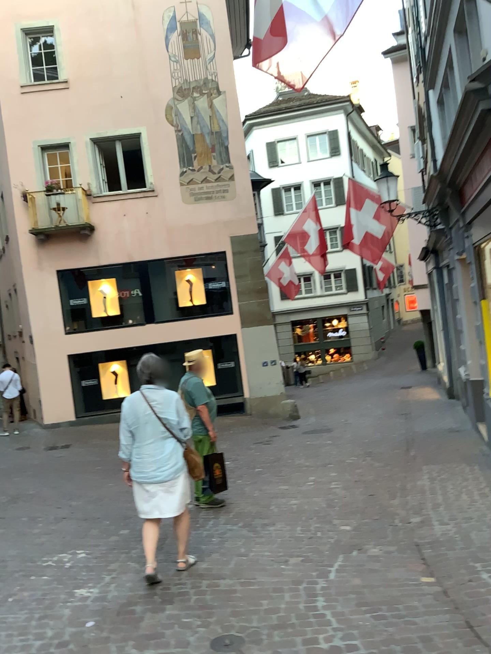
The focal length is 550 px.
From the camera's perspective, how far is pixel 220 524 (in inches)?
192

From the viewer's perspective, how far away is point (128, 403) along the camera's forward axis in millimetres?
3975

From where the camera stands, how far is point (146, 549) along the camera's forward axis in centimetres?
388

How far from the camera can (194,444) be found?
4199 mm

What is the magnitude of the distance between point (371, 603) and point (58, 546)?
2777 millimetres

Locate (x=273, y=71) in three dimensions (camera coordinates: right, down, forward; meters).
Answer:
(0.24, -2.03, 4.45)

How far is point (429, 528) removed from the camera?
4.49 m

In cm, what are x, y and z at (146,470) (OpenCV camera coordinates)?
(-71, 108, 393)

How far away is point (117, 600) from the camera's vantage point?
3580 millimetres

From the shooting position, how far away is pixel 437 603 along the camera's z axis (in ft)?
10.5

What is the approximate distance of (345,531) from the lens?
460 centimetres

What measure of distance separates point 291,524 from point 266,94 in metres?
3.78

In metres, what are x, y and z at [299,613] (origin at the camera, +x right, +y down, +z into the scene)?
(0.32, 1.73, 3.22)

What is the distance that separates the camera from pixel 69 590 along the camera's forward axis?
3.80 meters
